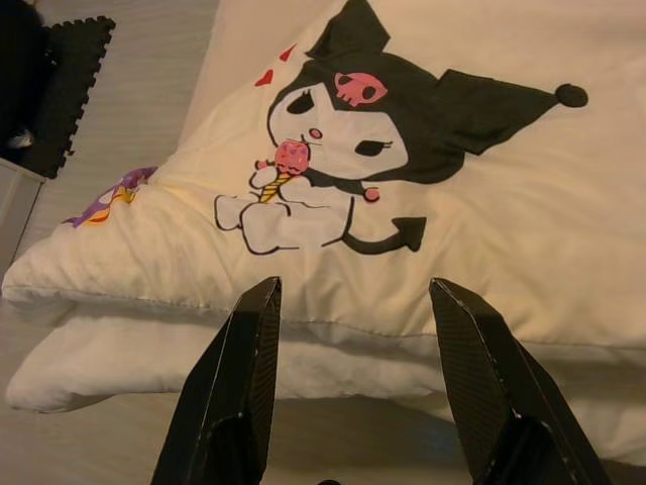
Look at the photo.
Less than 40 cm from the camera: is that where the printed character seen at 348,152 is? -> Yes.
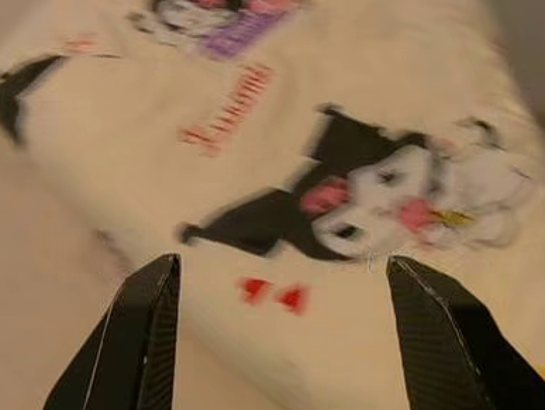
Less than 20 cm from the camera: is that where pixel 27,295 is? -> No.
